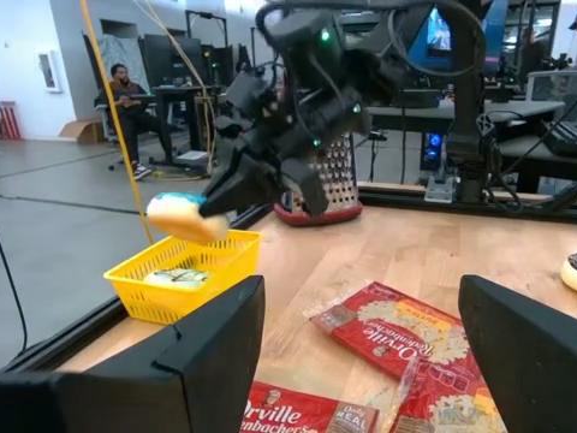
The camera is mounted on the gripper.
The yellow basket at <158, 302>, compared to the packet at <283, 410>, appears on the left side in the image.
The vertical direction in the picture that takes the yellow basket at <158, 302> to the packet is down.
